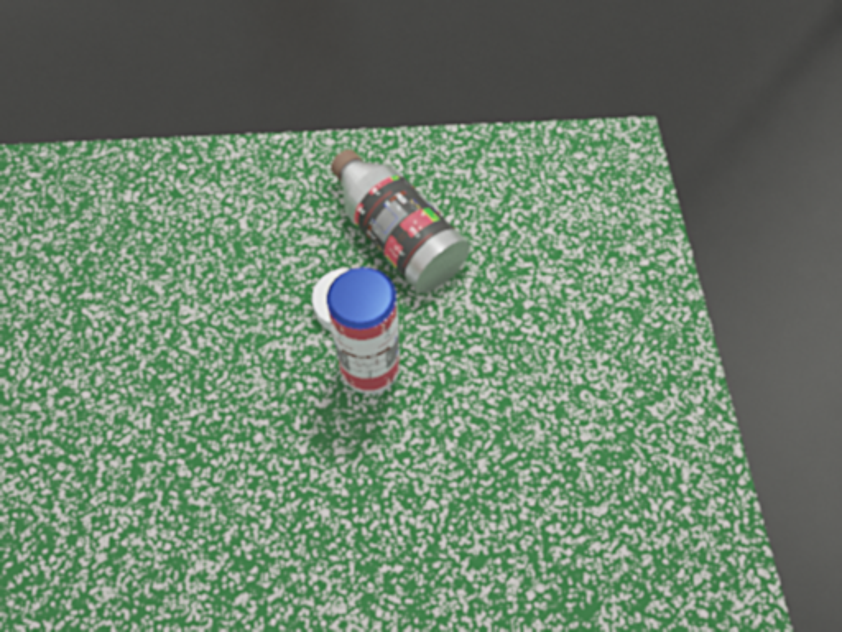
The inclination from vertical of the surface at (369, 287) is 90°.
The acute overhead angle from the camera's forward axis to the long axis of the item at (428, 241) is 39°.
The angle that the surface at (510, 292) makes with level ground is 0°.
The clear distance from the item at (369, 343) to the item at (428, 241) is 5 centimetres.
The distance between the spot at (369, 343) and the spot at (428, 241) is 13 centimetres.
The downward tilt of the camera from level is 62°.
